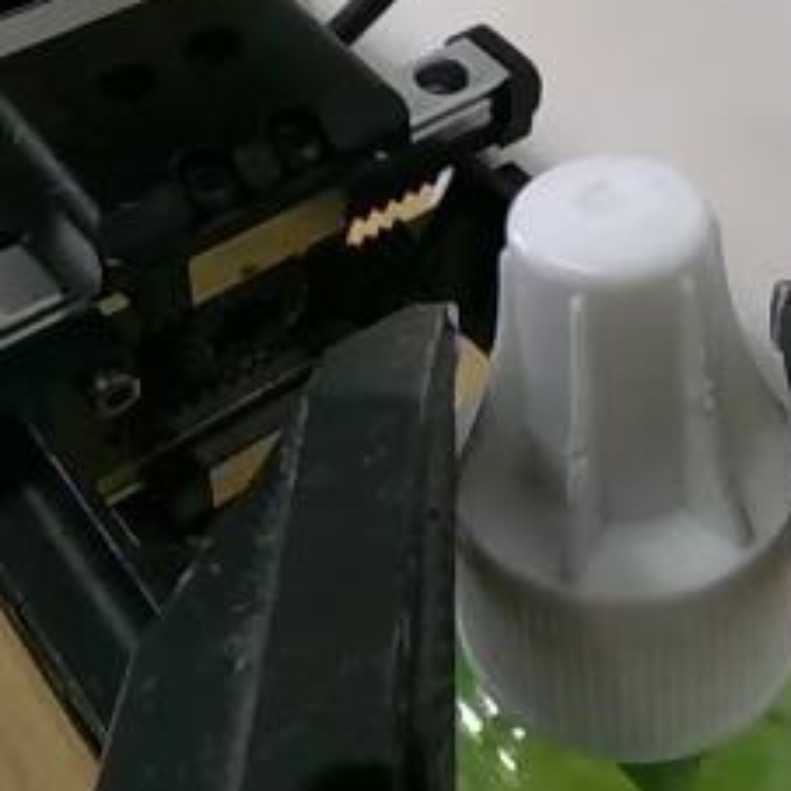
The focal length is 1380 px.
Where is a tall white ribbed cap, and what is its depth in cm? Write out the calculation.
Location: (631, 547)
Opposite edges: (633, 159), (633, 761)
Apparent span = 761 − 159 = 602 px
Actual span ≈ 4.3 cm
Distance from the camera = focal length × actual span ÷ apparent span = 1380 × 4.3 ÷ 602 = 9.9 cm
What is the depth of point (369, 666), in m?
0.063
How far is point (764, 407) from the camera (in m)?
0.096
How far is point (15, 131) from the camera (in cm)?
13.3
